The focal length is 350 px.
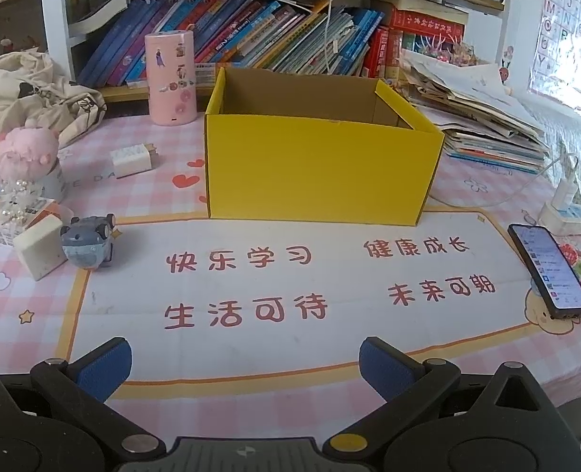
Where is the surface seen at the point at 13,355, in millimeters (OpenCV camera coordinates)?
(-222, 95, 209)

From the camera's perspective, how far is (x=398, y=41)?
2.332 ft

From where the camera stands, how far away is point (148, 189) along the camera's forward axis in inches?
15.95

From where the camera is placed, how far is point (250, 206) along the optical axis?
1.201 ft

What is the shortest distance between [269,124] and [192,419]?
0.819 ft

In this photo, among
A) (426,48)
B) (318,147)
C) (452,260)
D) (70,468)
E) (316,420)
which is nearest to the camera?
(70,468)

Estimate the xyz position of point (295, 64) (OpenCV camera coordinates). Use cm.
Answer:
(1.9, -36.2, 69.0)

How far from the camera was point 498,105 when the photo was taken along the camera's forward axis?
0.556 metres

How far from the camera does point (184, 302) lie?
28.2 centimetres

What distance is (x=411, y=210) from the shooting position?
0.388 meters

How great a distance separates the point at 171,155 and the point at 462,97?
1.557 ft

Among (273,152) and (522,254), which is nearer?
(273,152)

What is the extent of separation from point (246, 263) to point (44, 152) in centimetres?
25.2

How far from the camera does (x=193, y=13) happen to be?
58.3cm

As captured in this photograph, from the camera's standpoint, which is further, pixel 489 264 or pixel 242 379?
pixel 489 264

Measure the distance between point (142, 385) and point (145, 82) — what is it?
0.608m

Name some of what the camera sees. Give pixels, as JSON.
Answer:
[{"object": "desk", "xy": [492, 367]}, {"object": "alphabet poster", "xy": [563, 2]}]

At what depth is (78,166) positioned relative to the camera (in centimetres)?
44.3
